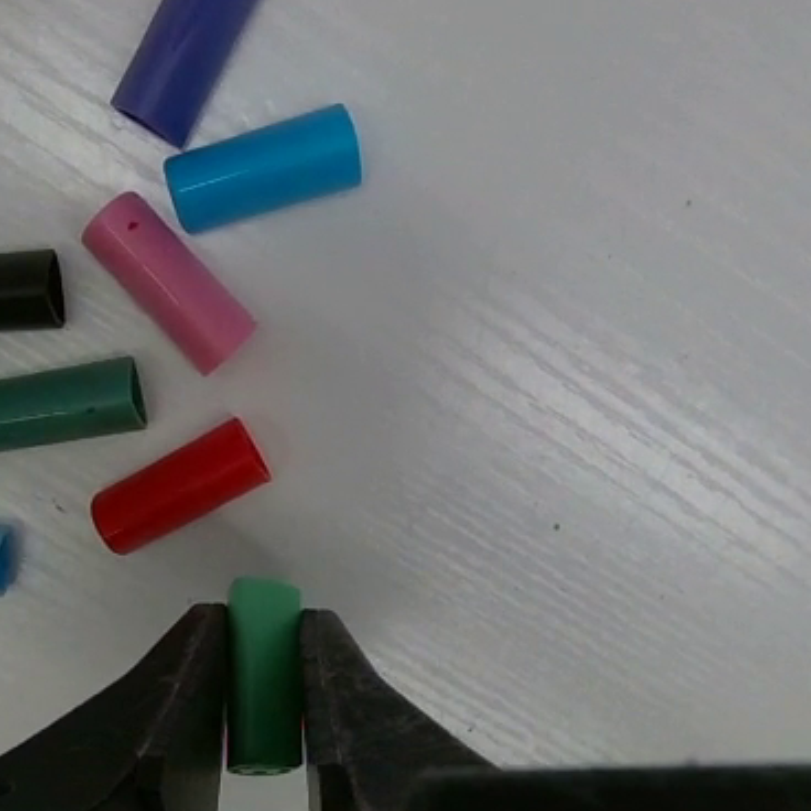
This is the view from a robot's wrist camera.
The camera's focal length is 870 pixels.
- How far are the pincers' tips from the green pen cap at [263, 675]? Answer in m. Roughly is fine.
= 0.02
